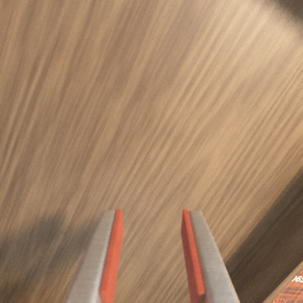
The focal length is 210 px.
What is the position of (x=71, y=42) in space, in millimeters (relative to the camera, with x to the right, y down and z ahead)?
(-36, -49, 95)

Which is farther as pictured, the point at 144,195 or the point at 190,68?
the point at 144,195

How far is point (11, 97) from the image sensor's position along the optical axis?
0.328ft

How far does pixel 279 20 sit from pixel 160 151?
0.091 metres

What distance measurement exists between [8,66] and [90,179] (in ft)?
0.223

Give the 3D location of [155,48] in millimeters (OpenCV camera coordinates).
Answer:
(2, -50, 102)

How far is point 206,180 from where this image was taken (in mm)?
138

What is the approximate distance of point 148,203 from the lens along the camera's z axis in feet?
0.452

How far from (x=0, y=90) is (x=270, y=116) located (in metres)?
0.145

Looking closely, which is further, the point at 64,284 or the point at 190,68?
the point at 64,284

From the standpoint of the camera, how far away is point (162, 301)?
181 millimetres

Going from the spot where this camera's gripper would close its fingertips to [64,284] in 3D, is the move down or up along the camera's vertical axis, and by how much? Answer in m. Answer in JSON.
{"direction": "down", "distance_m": 0.064}

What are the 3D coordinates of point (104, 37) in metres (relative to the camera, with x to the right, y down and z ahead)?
(-0.022, -0.052, 0.097)

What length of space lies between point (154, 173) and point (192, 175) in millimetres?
25

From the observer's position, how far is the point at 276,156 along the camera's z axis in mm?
140

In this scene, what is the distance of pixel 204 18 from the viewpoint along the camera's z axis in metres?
0.101

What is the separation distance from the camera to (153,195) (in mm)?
136

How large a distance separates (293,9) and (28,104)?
140mm

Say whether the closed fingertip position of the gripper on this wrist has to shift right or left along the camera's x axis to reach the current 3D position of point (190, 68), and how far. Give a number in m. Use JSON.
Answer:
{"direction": "right", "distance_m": 0.020}

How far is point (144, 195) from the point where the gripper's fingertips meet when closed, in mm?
33

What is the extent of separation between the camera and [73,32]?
0.309 ft

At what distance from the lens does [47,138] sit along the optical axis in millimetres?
110

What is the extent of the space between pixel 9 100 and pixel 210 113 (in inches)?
4.06

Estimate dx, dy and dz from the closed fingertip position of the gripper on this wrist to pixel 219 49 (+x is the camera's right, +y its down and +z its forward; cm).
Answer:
(3.4, -8.5, 0.5)
